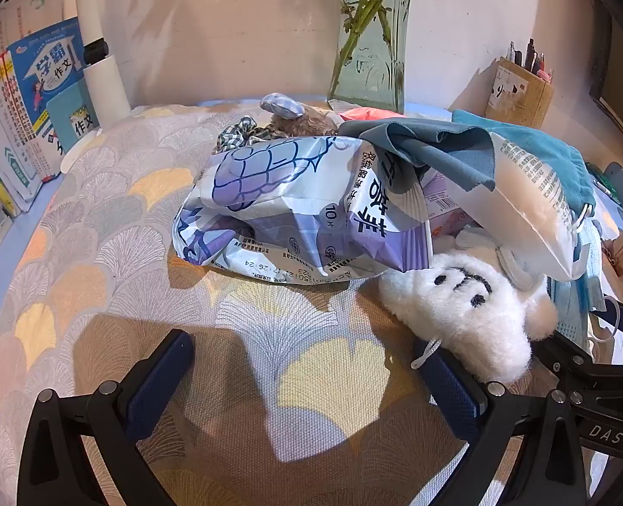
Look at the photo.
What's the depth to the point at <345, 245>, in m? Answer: 0.097m
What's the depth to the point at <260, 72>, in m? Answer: 0.289m
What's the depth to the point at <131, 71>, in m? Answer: 0.244m
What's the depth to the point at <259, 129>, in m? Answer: 0.188m
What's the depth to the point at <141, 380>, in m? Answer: 0.065m
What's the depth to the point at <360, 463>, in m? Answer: 0.077m
